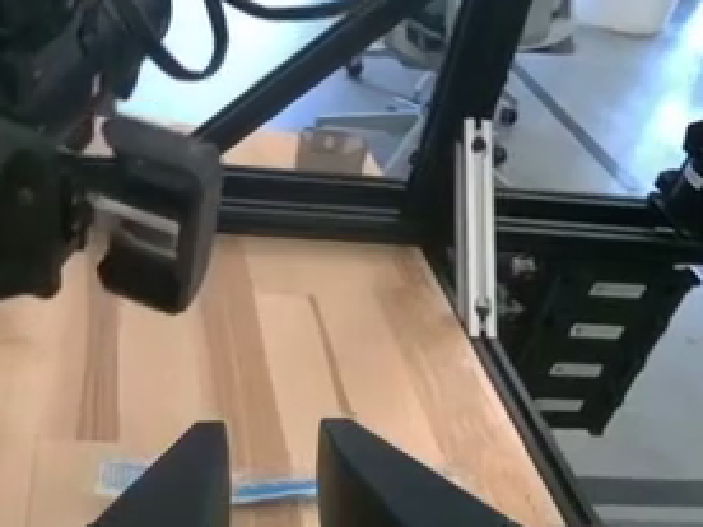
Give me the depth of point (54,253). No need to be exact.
9 inches
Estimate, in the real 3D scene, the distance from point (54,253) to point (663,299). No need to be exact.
24 inches
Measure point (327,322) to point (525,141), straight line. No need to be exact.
104 inches
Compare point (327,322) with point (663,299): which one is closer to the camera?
point (327,322)
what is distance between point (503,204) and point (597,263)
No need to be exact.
3 inches
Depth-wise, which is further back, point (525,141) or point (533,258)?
point (525,141)
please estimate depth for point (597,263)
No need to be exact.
28 inches
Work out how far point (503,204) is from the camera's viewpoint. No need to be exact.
28 inches
